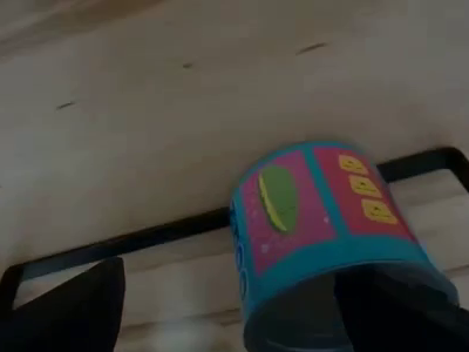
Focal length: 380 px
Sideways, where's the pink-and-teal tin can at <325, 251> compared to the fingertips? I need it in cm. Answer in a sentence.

Measured sideways from the fingers, the position of the pink-and-teal tin can at <325, 251> is 2.2 cm to the right.

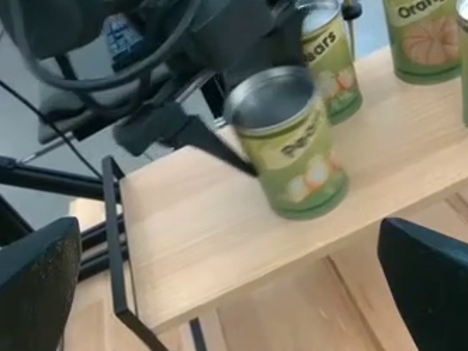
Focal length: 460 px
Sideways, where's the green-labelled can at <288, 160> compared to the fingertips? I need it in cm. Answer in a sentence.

Measured sideways from the fingers, the position of the green-labelled can at <288, 160> is 5.6 cm to the right.

